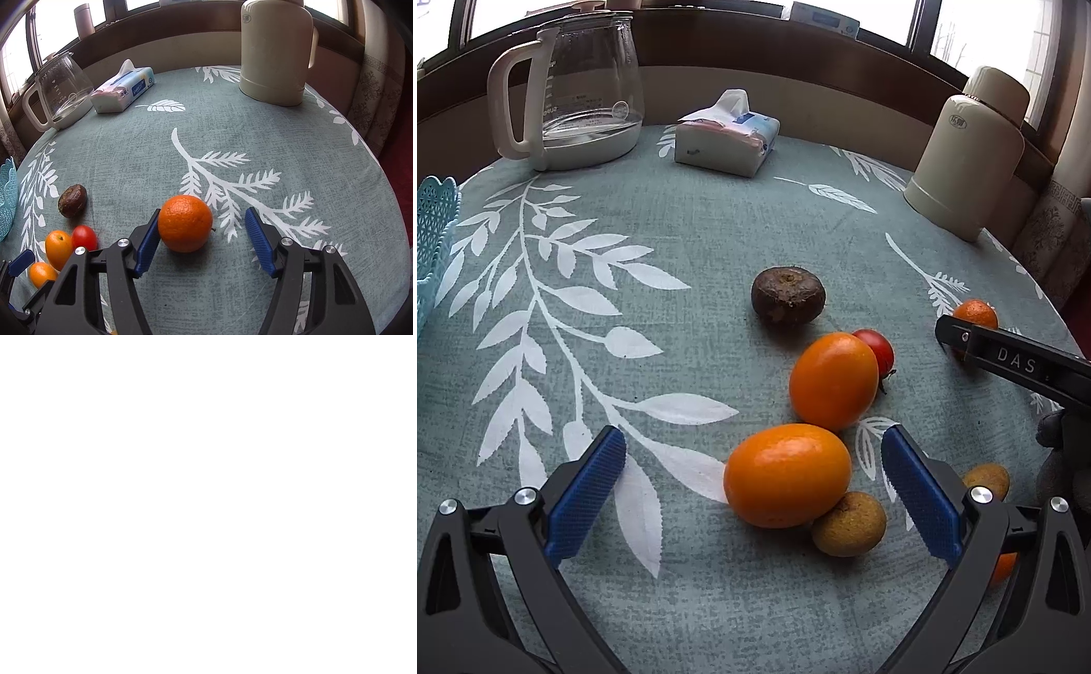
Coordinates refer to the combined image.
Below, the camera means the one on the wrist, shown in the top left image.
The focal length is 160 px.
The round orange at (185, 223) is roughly 1.3 inches across.
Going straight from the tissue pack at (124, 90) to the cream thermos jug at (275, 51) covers 10.3 inches.
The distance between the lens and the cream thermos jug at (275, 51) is 6.5 inches.
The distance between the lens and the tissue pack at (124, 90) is 9.4 inches.
